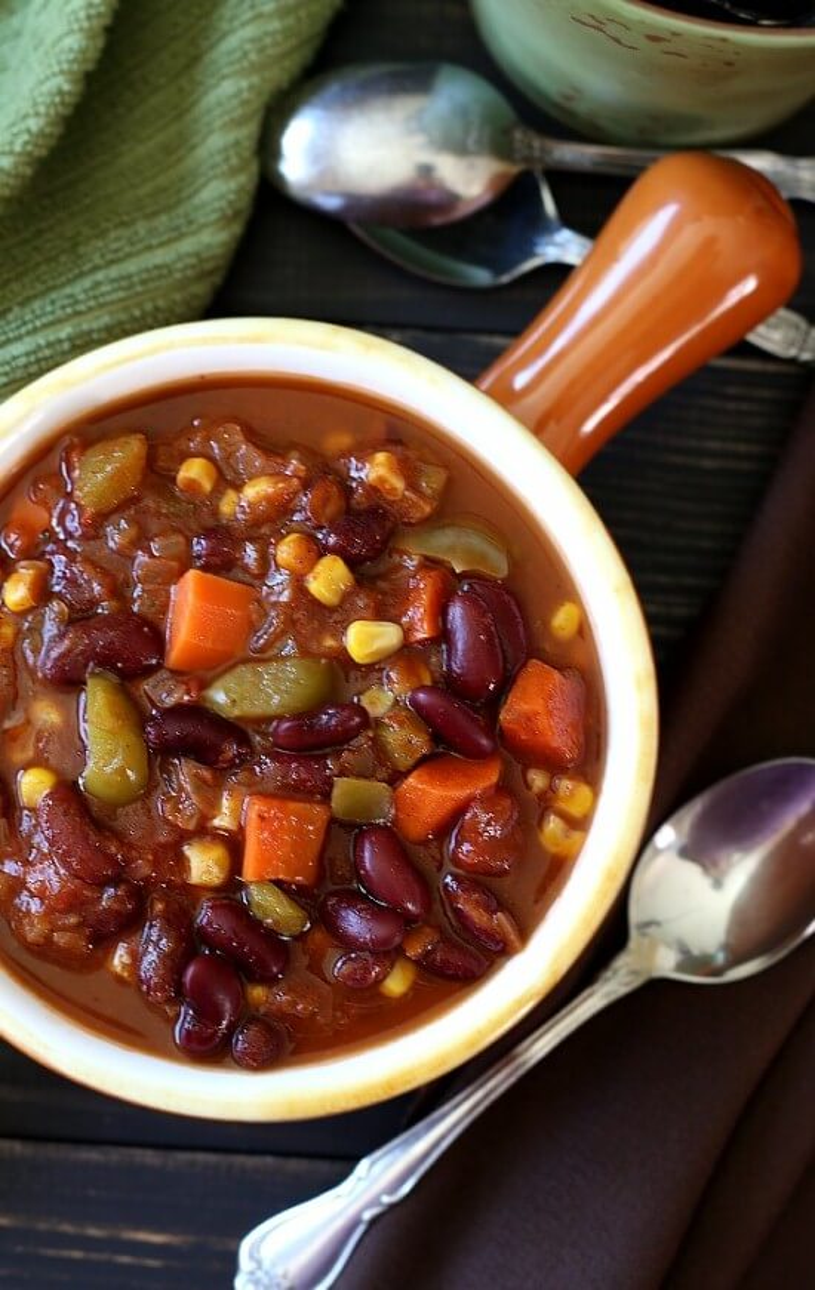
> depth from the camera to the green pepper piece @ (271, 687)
approx. 33.5 cm
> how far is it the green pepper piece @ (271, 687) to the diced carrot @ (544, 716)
approx. 4.7 cm
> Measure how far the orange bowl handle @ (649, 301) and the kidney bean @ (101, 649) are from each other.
approx. 11.4 cm
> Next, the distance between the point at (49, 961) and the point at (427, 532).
approx. 9.8 cm
